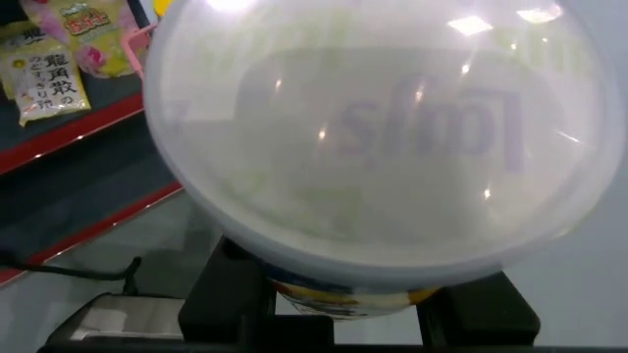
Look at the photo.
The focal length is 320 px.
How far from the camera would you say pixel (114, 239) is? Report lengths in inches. 43.6 in.
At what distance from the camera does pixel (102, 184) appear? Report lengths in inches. 41.3 in or so.
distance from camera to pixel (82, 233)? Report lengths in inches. That's 40.5 in.
